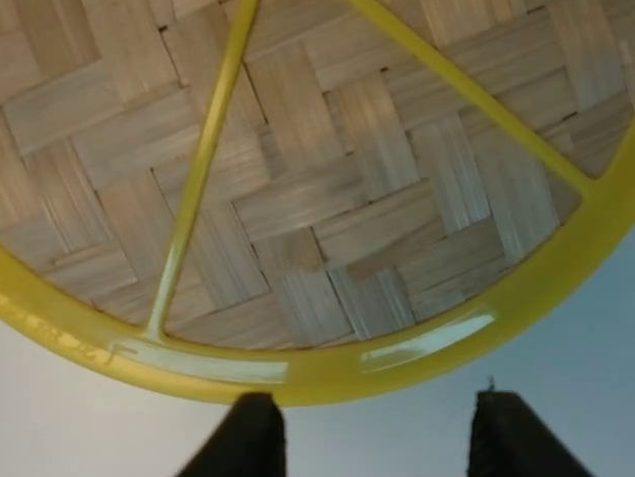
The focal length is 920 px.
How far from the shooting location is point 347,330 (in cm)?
22.2

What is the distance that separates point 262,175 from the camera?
0.21m

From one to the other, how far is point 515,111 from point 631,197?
0.04 m

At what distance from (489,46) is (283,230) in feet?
0.21

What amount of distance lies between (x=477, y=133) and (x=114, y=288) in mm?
94

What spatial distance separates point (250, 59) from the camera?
8.27 inches

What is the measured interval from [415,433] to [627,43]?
0.11 meters

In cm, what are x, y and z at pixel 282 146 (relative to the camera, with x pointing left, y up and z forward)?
(0.8, 2.1, 21.3)

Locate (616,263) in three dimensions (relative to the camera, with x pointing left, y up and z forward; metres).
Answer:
(-0.079, -0.007, 0.240)

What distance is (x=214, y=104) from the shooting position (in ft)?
0.69

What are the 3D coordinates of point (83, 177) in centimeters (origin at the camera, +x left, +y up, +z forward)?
(5.4, 1.4, 21.8)

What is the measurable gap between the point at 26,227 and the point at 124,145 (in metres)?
0.03

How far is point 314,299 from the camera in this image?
22.0 centimetres

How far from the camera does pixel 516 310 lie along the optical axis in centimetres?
22.5

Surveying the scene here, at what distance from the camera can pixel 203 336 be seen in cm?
22.4

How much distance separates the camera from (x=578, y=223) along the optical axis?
0.22m

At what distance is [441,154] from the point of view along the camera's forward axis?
21.5cm

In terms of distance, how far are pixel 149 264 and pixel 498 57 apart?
95 mm
